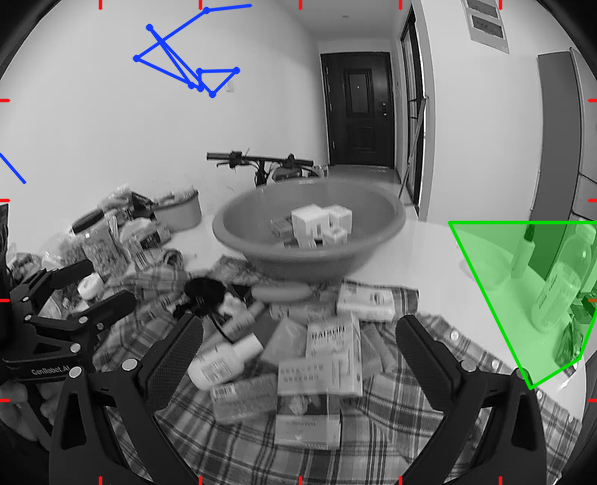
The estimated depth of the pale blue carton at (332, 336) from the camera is 224 millimetres.
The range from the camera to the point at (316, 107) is 2989 millimetres.
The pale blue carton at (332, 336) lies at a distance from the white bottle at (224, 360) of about 116 millimetres.
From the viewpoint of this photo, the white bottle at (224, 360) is 211 millimetres away.
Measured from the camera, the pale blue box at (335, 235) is 332 millimetres away.
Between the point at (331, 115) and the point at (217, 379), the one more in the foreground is the point at (217, 379).
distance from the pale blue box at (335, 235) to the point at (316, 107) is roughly 3408 millimetres
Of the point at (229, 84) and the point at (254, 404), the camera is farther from the point at (229, 84).
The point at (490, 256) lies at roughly 367 millimetres from the camera.
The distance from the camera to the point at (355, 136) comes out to 3640 millimetres.
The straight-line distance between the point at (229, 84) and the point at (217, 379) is 1542 millimetres.
